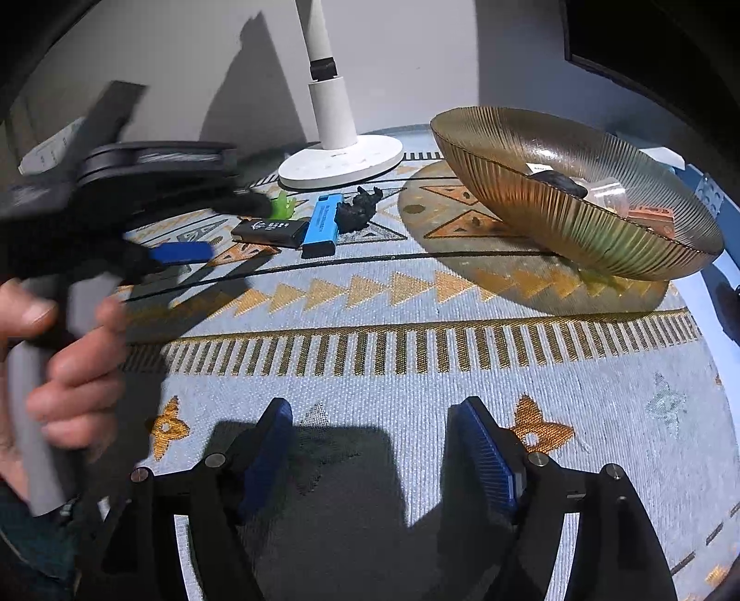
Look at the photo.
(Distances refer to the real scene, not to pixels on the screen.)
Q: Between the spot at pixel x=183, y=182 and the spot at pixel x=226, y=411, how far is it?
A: 11.7 centimetres
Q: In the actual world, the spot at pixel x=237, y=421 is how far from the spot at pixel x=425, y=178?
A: 27.1 centimetres
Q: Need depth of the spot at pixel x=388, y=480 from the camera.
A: 10.7 centimetres
